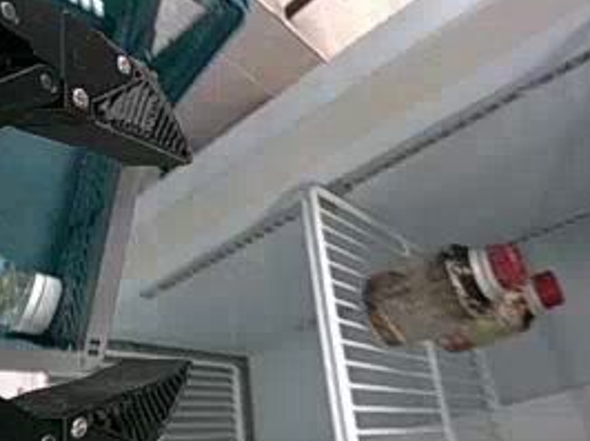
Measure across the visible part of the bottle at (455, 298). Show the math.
True span: about 12.6 cm
Edge pixels: (374, 327), (527, 274)
Apparent span = sqrt((527 - 374)^2 + (327 - 274)^2) = 162 px
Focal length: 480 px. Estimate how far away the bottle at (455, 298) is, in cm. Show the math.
Depth = focal length * true span / apparent span = 480 * 12.6 / 162 = 37.3 cm
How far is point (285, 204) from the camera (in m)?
0.453
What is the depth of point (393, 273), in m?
0.394
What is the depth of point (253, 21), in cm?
111.0
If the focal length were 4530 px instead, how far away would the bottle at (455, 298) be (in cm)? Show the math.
Depth = focal length * true span / apparent span = 4530 * 12.6 / 162 = 352.3 cm
